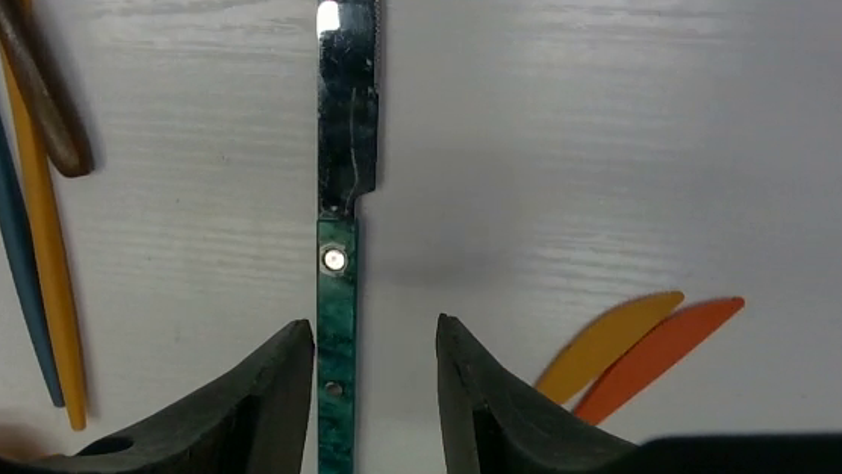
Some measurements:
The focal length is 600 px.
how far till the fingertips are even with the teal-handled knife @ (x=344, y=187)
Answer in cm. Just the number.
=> 4.4
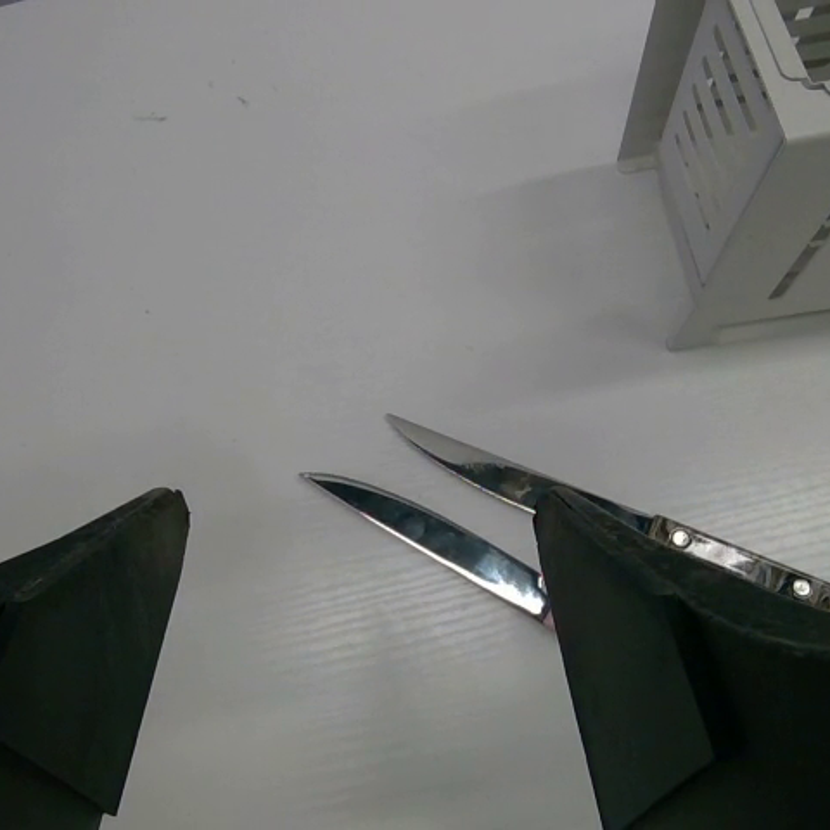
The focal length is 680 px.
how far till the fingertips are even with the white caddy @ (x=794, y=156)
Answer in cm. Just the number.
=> 9.4
